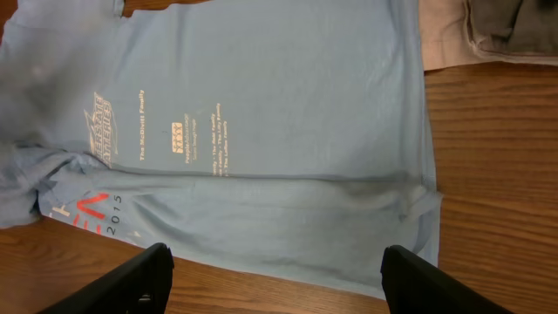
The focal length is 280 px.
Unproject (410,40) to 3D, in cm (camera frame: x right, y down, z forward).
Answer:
(14.2, -12.3, 29.9)

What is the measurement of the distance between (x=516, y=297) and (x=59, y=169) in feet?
2.05

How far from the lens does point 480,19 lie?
0.23 metres

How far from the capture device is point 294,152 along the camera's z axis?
34.1cm

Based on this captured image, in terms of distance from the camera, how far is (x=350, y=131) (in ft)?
1.05

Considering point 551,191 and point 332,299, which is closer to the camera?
point 551,191

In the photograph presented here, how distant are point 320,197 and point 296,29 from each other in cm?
20.1

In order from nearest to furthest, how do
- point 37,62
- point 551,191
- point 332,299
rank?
1. point 551,191
2. point 332,299
3. point 37,62

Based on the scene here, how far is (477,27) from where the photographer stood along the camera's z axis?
0.760ft

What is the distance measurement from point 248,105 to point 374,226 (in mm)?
206

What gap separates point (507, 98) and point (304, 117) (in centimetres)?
20.4

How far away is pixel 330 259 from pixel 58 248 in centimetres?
44.4

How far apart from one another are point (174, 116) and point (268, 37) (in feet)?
0.54

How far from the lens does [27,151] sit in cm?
47.2

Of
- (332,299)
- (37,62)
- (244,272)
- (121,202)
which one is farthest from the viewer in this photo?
(37,62)

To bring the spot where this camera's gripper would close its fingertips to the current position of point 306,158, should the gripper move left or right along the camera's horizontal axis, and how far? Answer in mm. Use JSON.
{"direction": "right", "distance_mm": 36}

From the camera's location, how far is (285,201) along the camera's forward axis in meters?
0.35

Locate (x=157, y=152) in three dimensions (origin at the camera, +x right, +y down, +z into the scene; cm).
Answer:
(-16.8, -0.5, 39.8)

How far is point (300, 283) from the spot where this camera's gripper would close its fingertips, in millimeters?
280

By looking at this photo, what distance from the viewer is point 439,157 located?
29.6 centimetres

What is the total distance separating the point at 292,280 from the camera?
0.35 meters

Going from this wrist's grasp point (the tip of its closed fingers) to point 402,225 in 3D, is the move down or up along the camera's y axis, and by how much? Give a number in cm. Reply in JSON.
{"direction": "down", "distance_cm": 4.2}

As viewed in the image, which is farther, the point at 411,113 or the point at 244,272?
the point at 244,272

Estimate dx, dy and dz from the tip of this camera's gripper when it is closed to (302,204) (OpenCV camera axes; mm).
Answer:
(32, 24, 245)

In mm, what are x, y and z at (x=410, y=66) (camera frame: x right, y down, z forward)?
(143, -95, 300)

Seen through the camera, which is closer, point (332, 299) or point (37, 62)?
point (332, 299)

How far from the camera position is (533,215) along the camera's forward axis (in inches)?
10.79
